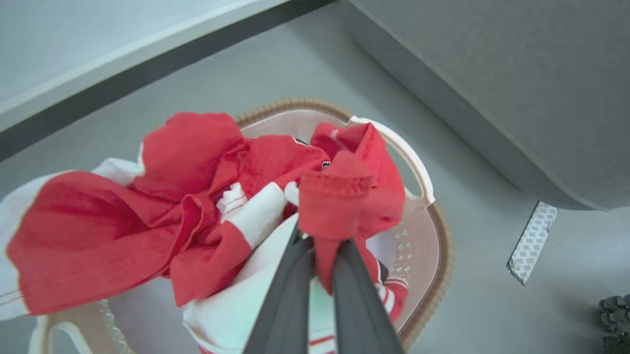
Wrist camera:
range the basket at (436, 231) to the surface at (380, 22): 333 mm
the surface at (116, 207) range from camera: 169 mm
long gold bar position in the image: no long gold bar in this image
the surface at (77, 289) z distance from camera: 141 mm
